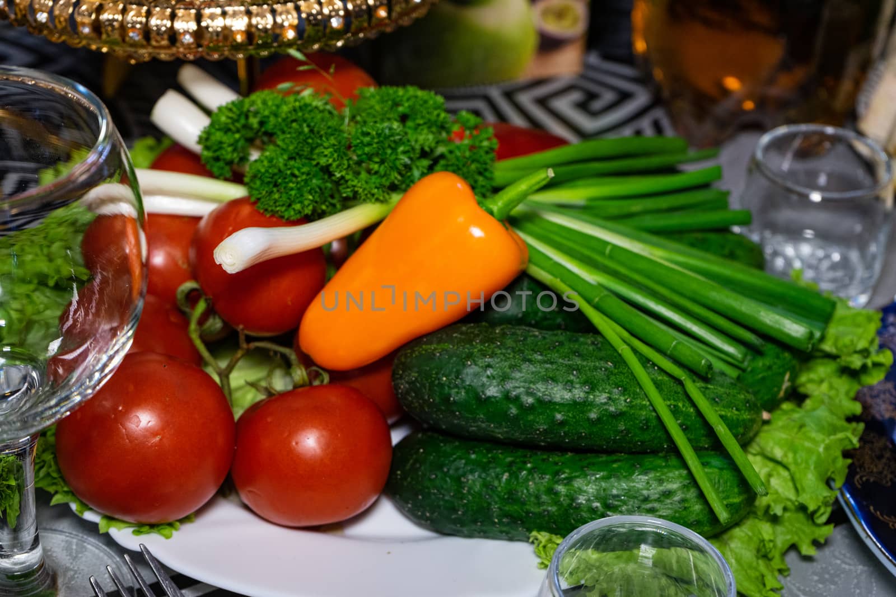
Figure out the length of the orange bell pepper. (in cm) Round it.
around 11 cm
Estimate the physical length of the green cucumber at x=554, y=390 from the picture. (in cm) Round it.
around 13 cm
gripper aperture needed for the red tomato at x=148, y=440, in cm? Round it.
around 6 cm
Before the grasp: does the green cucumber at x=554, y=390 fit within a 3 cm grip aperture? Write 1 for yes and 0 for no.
0
